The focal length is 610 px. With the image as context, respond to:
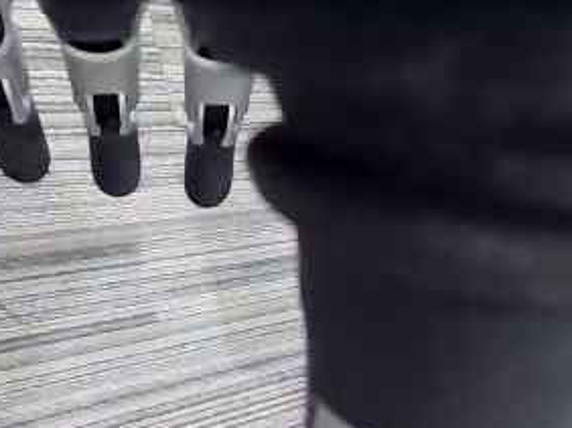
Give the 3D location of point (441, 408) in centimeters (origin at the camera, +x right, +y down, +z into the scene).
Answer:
(1.4, 1.8, 5.8)

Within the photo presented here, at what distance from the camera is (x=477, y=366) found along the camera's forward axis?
0.182ft

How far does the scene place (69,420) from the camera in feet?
1.60

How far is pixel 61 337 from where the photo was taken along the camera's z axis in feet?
1.66

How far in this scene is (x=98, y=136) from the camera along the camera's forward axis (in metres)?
0.16

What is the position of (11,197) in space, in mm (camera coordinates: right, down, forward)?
(-238, -15, 515)

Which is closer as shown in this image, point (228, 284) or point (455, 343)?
point (455, 343)

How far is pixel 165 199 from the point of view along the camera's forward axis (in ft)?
1.97

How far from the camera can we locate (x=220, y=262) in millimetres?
616

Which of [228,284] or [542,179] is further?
[228,284]

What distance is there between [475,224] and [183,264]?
21.81 inches

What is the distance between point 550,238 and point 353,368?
0.02 m

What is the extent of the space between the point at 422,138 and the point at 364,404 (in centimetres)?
2.7

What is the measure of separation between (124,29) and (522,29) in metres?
0.07

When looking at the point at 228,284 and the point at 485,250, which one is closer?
the point at 485,250

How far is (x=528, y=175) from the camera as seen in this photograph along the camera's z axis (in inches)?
1.95

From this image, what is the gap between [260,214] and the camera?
25.93 inches

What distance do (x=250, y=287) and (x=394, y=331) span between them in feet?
1.89

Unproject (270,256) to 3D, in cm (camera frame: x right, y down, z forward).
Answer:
(-1.7, 4.6, 65.3)

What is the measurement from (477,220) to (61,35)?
90mm

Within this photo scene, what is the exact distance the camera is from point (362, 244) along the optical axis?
0.180 ft
